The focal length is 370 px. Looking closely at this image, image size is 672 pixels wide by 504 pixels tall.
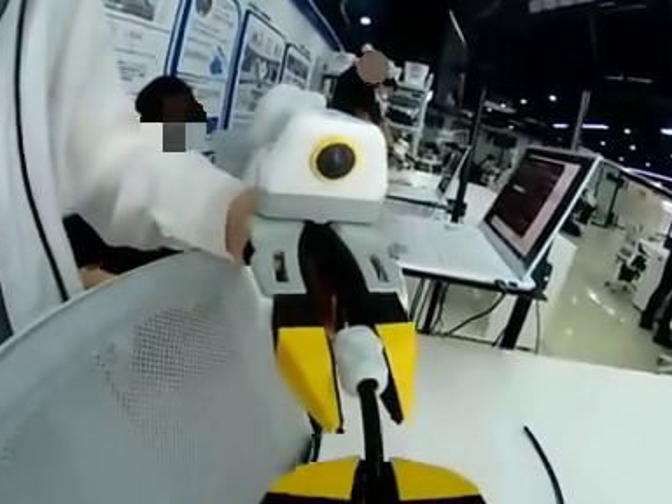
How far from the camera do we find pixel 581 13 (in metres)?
0.402

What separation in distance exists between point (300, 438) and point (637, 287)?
4.313 metres

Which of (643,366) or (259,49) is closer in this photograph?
(643,366)

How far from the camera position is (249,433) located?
11.86 inches

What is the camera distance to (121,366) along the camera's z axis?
202mm

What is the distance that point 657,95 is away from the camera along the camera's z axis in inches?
12.84

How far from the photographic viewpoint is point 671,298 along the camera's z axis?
90.85 inches

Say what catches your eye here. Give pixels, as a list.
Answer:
- black cable [371, 434]

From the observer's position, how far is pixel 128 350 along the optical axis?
0.691 feet

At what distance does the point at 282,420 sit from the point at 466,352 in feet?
1.232

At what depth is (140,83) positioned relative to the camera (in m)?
1.477

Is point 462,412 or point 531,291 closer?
point 462,412

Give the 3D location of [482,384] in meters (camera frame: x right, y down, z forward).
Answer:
(0.226, 0.204, 0.516)

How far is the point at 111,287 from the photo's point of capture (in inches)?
8.21

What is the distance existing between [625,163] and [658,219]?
116.9cm

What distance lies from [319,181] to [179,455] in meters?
0.213

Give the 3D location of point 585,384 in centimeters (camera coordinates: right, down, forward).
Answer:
(45.3, 23.3, 53.0)

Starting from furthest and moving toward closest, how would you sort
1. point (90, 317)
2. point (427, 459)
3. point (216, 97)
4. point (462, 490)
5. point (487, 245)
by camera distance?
point (216, 97), point (487, 245), point (427, 459), point (90, 317), point (462, 490)
